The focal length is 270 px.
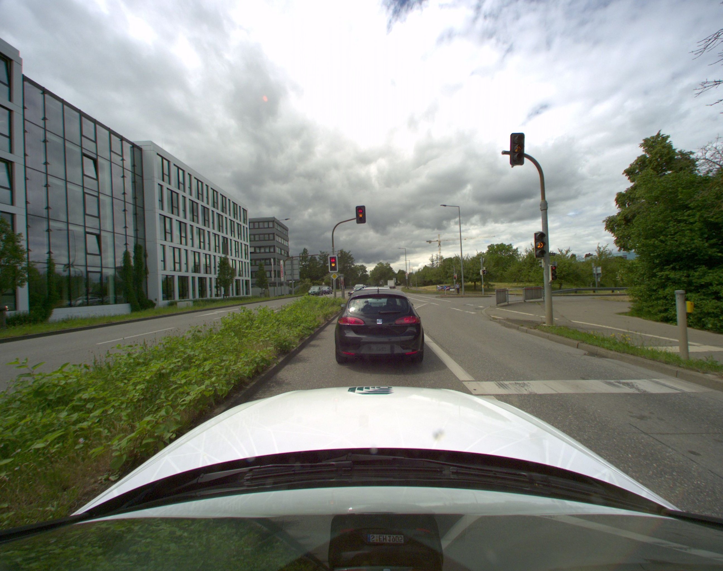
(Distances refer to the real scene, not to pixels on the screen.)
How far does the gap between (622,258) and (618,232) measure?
7.61m

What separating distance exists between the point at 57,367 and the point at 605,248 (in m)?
65.9

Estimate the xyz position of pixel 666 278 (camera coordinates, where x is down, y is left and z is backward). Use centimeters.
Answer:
(-18, -1084, -979)

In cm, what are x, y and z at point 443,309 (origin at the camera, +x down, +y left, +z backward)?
(155, -477, -1684)

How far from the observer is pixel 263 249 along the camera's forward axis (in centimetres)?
7368

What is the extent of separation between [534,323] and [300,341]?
762cm

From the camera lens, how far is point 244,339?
6240mm

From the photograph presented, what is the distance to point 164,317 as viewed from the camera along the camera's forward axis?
14.9 meters

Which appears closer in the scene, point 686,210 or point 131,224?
point 686,210

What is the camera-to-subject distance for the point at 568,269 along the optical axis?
39822 mm

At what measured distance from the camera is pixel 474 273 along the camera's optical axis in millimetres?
45440

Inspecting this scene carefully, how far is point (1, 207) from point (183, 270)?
692 inches

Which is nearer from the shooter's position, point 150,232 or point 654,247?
point 654,247

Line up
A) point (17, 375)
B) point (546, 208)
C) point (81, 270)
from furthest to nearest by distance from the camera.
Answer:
point (81, 270), point (546, 208), point (17, 375)

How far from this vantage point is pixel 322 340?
296 inches

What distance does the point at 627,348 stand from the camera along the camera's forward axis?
17.3ft

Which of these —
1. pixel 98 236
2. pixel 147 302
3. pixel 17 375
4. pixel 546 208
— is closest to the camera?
pixel 17 375

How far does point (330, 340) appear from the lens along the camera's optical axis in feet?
24.9

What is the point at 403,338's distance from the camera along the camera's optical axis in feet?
16.0

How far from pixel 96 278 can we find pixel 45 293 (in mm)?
8009

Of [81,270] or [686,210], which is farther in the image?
[81,270]

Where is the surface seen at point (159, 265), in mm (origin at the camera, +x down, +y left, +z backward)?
(-2050, 23699, -30931)

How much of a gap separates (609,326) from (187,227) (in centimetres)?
4304
